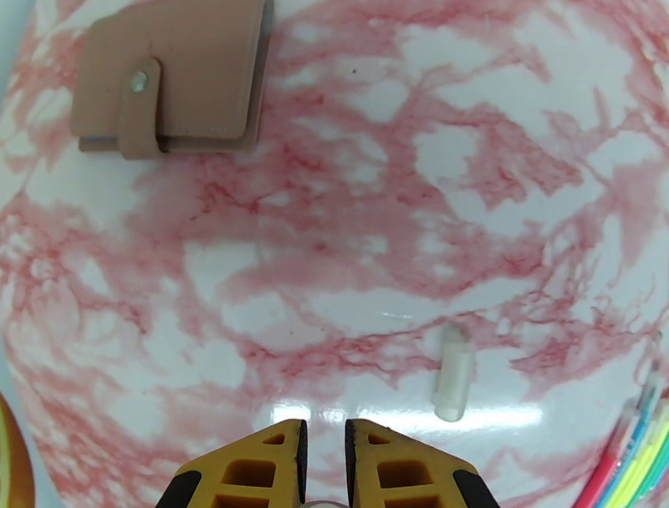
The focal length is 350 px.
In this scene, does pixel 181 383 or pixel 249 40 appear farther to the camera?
pixel 181 383

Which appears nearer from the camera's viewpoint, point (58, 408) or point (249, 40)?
point (249, 40)

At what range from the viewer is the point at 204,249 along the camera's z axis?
153 mm

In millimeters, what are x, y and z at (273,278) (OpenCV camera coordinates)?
(-23, 8, 153)

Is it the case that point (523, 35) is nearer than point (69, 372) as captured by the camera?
Yes

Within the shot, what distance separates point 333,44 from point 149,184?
0.107m

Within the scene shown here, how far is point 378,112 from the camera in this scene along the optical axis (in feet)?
0.459

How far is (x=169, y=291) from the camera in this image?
157 millimetres

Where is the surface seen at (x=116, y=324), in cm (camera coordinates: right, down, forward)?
(-11.3, 3.5, 16.2)

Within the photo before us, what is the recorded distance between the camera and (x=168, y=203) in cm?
15.1

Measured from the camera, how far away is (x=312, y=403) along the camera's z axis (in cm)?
16.0

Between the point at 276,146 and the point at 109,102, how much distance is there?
0.087m

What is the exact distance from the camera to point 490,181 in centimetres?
14.1

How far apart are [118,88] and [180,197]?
64 mm

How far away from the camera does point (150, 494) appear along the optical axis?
18.0 centimetres

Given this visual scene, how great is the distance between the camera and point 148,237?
154mm

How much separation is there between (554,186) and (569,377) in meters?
0.103

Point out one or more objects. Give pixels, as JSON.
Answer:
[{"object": "clear cap", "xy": [453, 383]}]
